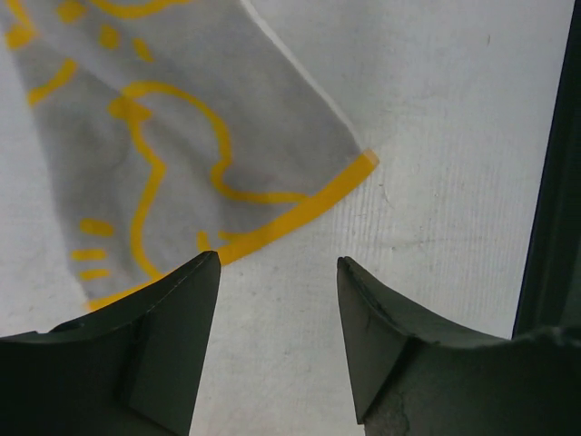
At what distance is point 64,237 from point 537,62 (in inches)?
13.93

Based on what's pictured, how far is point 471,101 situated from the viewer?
249 mm

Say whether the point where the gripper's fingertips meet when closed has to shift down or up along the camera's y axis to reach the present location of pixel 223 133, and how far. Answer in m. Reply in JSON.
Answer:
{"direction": "up", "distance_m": 0.077}

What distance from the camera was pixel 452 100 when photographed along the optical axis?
0.248m

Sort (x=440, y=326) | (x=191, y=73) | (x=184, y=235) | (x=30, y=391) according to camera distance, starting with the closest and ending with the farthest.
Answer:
(x=30, y=391) → (x=440, y=326) → (x=191, y=73) → (x=184, y=235)

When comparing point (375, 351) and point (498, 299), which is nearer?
point (375, 351)

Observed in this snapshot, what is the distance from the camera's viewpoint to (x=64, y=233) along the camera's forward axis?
24.9cm

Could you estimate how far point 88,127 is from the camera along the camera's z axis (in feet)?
0.775

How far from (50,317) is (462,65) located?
345 mm

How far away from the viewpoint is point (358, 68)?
240mm

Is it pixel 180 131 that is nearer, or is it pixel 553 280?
pixel 180 131

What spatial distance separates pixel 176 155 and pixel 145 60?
63 mm

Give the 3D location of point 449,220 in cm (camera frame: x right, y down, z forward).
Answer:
(12.0, -0.1, 26.5)

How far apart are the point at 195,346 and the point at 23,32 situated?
235 mm

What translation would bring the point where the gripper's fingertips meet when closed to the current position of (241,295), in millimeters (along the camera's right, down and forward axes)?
(-30, 38, 117)

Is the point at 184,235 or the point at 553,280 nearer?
the point at 184,235

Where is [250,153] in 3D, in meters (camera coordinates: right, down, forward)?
(-0.027, -0.047, 0.246)

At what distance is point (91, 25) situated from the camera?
8.82 inches

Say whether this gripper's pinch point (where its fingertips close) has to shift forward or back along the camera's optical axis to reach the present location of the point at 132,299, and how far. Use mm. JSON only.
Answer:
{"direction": "back", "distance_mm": 54}

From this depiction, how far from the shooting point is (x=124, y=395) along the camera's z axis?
69 mm

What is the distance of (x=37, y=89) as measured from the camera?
0.230m

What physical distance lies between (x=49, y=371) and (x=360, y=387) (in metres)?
0.081

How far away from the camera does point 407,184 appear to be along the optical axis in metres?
0.258

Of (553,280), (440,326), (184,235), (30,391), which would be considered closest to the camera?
(30,391)

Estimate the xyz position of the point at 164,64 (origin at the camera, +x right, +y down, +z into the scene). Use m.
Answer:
(-0.081, -0.103, 0.232)

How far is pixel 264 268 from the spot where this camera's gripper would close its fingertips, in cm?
11.6

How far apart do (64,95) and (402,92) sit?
22.6cm
